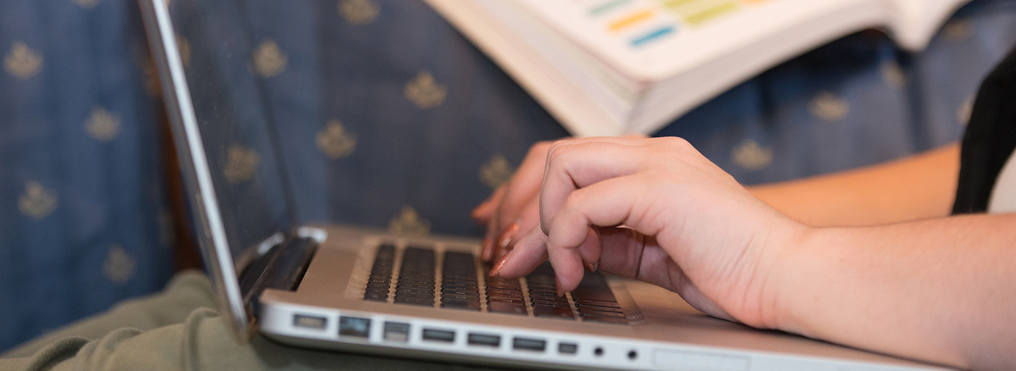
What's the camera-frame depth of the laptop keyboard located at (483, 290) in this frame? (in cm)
27.8 centimeters
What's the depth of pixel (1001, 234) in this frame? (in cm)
22.9 centimeters
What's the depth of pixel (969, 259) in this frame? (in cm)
23.0 centimeters
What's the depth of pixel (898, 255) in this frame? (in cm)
23.8 centimeters
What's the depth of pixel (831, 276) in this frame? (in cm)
24.2 centimeters
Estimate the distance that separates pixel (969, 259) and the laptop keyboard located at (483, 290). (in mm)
169 millimeters
